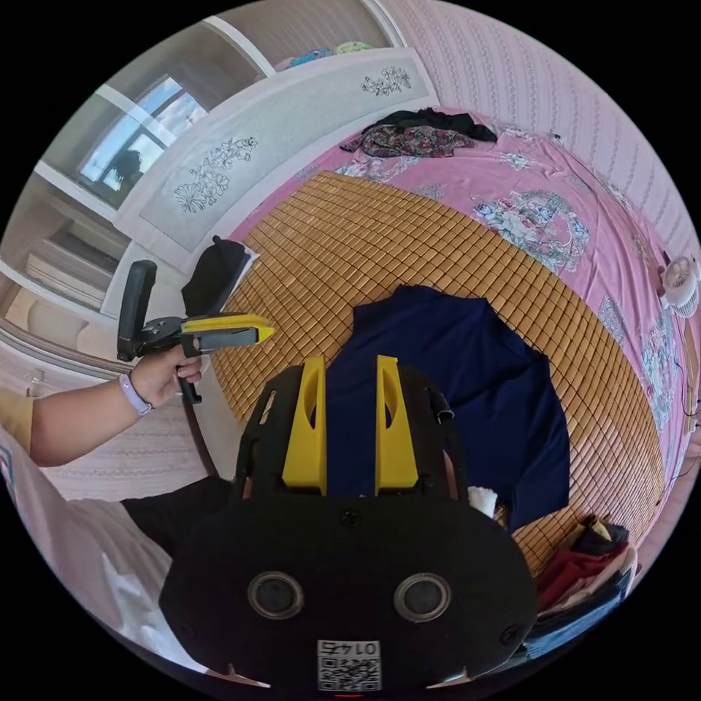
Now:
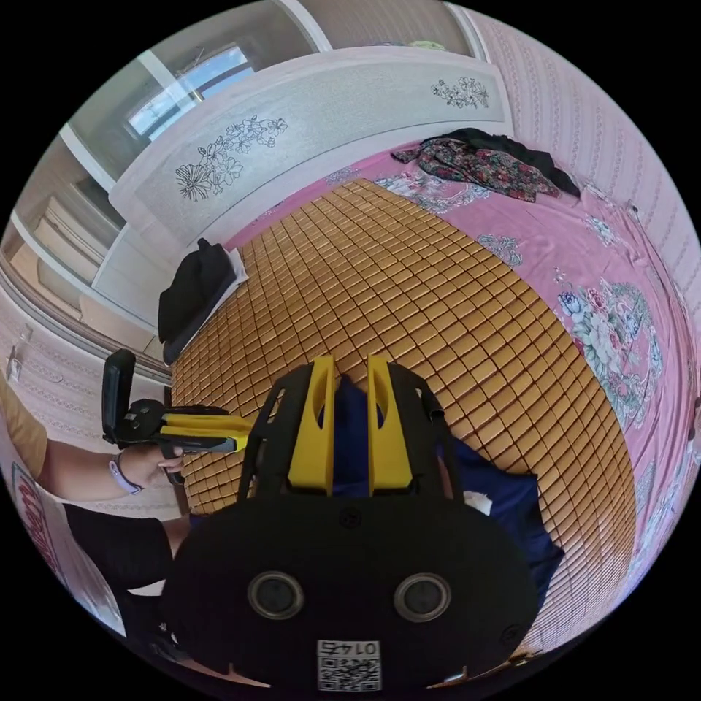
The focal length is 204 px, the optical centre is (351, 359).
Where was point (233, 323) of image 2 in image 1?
[257, 286]
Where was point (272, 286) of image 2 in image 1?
[281, 254]
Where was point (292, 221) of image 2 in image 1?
[279, 212]
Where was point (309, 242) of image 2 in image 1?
[299, 221]
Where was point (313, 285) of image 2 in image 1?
[313, 244]
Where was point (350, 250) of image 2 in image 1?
[331, 218]
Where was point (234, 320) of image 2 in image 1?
[258, 283]
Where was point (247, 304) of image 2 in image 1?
[265, 270]
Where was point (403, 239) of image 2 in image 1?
[364, 203]
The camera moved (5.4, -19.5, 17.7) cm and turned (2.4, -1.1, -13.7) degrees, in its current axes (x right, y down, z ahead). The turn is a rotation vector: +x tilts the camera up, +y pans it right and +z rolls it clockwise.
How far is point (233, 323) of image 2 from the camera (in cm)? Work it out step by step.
In image 1: (257, 286)
Lens distortion: too large to triangulate
Depth ≈ 44.9 cm
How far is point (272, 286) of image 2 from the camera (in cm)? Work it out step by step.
In image 1: (281, 254)
Lens distortion: too large to triangulate
Depth ≈ 45.0 cm
